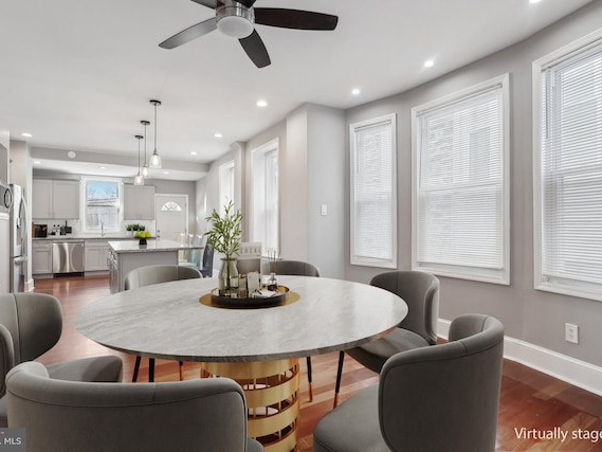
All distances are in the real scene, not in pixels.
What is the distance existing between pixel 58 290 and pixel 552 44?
7398 mm

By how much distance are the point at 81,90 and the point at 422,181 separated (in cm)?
387

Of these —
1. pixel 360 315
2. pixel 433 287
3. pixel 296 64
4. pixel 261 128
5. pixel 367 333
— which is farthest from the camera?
pixel 261 128

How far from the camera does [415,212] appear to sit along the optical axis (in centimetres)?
350

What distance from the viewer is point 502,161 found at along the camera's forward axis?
281 cm

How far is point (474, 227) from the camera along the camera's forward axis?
3034 mm

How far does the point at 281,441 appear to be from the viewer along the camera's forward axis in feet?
4.51

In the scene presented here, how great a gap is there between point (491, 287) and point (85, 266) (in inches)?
309

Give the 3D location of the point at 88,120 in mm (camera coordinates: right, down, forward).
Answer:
(-3043, -1512, 4498)

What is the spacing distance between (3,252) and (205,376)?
4.27 metres

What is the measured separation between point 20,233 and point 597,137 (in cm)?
667

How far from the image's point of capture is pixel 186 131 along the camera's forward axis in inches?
200

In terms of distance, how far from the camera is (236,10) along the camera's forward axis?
63.6 inches

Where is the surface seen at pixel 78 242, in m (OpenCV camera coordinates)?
(-5.01, 0.38, 7.08)

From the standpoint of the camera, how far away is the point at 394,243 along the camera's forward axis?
3.70m

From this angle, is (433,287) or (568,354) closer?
(433,287)

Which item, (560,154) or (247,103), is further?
(247,103)

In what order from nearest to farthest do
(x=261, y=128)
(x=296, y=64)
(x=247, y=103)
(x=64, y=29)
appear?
1. (x=64, y=29)
2. (x=296, y=64)
3. (x=247, y=103)
4. (x=261, y=128)

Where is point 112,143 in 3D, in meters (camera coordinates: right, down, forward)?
(-3.46, -1.51, 5.78)

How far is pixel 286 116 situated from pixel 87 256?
230 inches

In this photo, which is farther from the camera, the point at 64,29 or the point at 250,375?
the point at 64,29

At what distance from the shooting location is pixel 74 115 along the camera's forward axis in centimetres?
433

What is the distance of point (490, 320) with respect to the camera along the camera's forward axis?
100 cm
